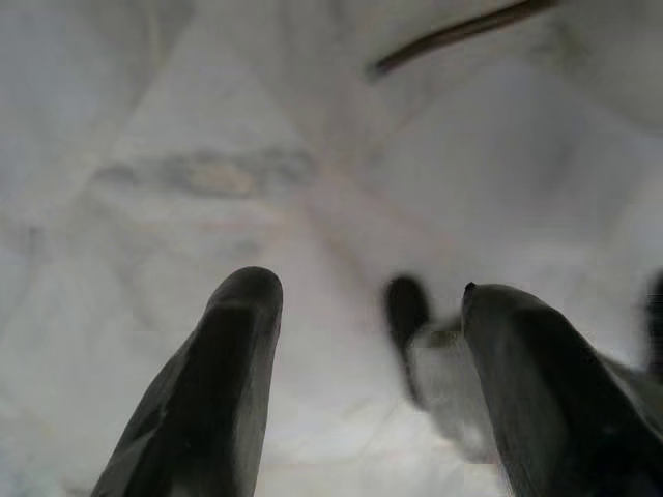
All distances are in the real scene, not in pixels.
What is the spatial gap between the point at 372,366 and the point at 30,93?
86.4 centimetres

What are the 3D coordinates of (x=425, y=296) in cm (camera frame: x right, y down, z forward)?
(13.8, 7.5, 64.3)

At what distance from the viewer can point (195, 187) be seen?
0.695 m

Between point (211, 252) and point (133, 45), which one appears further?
point (133, 45)

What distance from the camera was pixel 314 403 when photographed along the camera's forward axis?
661mm

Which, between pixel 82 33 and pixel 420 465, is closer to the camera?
pixel 420 465

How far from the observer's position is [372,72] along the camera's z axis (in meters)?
0.656

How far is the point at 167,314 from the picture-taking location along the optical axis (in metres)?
0.690

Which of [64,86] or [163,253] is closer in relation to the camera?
[163,253]

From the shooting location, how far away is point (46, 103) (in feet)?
2.777

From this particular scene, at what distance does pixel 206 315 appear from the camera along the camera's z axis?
0.250ft

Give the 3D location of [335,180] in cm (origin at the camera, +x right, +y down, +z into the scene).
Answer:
(0.1, -10.4, 65.8)

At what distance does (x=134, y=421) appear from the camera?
0.062 meters

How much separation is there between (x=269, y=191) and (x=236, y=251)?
0.360 ft

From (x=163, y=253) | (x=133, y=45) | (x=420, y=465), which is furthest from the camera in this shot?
(x=133, y=45)

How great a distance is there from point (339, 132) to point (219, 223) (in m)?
0.241

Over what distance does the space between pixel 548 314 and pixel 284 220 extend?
0.605 metres

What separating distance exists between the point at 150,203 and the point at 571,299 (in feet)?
2.251

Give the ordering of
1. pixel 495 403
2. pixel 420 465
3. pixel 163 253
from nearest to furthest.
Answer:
pixel 495 403, pixel 420 465, pixel 163 253

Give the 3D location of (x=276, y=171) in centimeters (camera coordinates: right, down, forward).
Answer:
(-9.3, -12.1, 67.1)

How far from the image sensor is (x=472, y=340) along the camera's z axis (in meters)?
0.099

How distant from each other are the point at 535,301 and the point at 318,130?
61.5 cm

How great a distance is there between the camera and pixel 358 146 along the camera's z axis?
655mm
